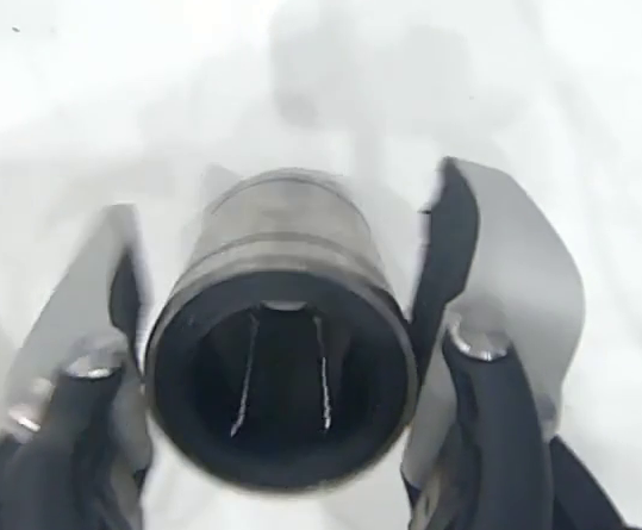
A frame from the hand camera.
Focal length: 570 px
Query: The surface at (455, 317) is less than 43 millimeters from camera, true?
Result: no
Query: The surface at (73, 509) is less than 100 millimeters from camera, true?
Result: yes
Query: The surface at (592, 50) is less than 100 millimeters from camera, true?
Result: no
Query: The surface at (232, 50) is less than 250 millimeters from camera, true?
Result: yes
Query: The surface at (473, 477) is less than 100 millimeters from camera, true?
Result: yes
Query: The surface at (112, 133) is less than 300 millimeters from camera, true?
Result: yes
